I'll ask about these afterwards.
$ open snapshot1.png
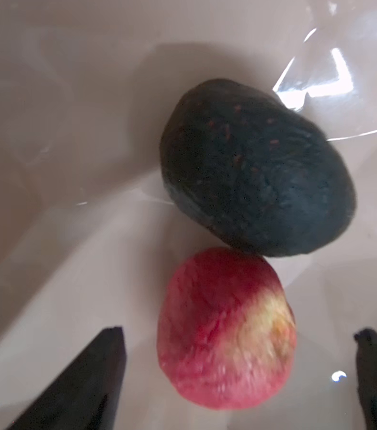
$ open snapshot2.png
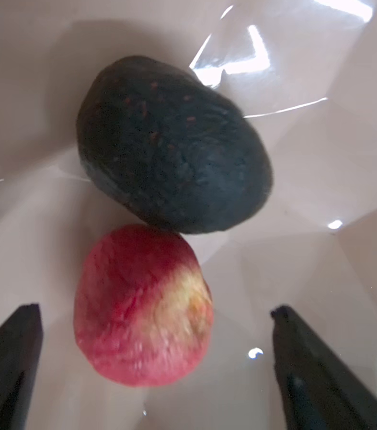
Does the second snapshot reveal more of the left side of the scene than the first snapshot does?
No.
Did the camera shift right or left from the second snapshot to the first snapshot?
Left.
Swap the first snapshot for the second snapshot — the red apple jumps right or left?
Left.
